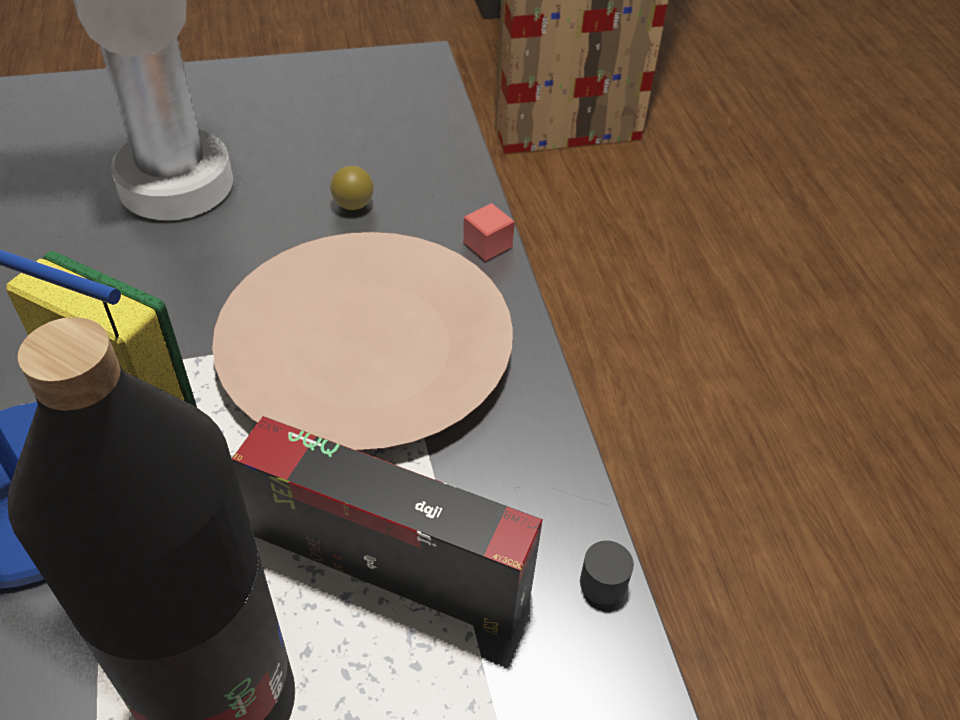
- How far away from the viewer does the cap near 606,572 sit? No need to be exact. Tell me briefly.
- Its depth is about 59 cm.
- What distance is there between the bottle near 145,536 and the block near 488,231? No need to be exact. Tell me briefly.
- approx 50 cm
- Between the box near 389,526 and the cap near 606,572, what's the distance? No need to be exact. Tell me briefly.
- ~15 cm
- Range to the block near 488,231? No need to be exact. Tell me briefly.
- Somewhere near 80 cm.
